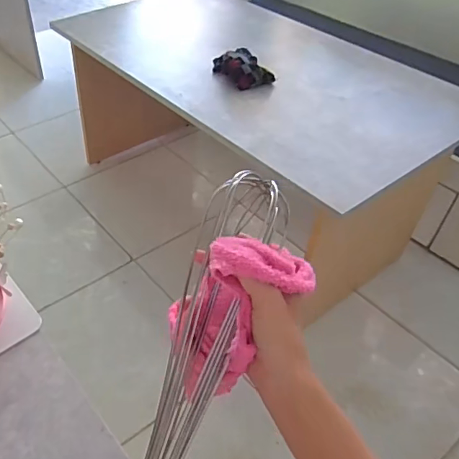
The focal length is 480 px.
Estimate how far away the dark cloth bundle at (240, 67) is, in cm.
108.7
